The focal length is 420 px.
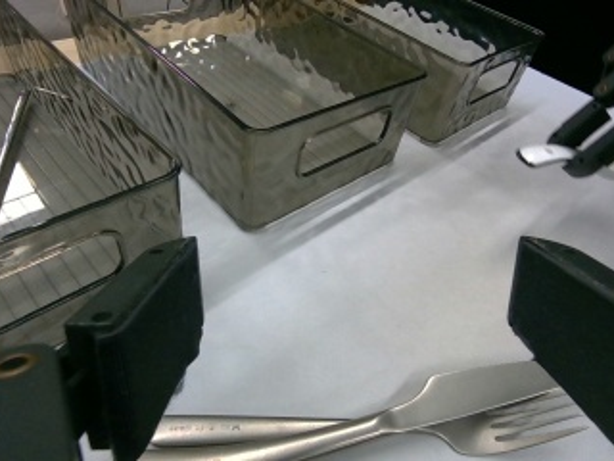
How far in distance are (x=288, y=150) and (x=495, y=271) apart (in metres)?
0.158

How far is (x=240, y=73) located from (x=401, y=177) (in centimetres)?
19.1

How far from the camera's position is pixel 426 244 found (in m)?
0.280

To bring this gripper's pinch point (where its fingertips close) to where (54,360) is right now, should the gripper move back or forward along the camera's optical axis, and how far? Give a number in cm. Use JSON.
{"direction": "back", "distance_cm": 5.0}

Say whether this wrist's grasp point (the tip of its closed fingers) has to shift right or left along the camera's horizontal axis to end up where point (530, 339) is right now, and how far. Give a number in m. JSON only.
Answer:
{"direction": "right", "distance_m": 0.035}

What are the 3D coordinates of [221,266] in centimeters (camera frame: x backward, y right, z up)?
(-24.6, -4.9, -2.1)

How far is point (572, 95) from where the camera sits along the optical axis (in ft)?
1.607

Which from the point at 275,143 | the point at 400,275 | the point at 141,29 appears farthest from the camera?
the point at 141,29

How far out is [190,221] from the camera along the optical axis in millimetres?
266

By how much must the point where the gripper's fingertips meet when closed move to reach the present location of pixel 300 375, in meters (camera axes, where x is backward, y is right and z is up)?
(-0.093, -0.017, -0.064)

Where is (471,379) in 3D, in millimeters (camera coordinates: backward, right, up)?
(-200, 81, -73)

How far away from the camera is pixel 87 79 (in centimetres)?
22.5

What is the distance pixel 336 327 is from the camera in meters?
0.227

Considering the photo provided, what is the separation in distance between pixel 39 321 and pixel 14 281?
0.057 metres

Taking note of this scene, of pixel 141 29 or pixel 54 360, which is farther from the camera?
pixel 141 29

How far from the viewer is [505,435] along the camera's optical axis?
0.646 ft

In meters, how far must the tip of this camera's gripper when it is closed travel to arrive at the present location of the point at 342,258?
0.149

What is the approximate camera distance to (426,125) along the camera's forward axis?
1.183ft

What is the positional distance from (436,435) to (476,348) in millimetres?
58

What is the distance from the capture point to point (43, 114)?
31.3 centimetres

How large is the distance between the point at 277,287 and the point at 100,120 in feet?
0.443

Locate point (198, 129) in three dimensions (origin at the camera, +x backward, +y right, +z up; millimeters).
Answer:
(-253, -65, 61)

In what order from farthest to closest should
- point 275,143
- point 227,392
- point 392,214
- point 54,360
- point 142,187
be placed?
point 392,214, point 275,143, point 227,392, point 142,187, point 54,360

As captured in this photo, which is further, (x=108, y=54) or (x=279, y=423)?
(x=108, y=54)

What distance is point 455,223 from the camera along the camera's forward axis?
0.299 m

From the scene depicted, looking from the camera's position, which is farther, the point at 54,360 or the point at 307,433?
the point at 307,433
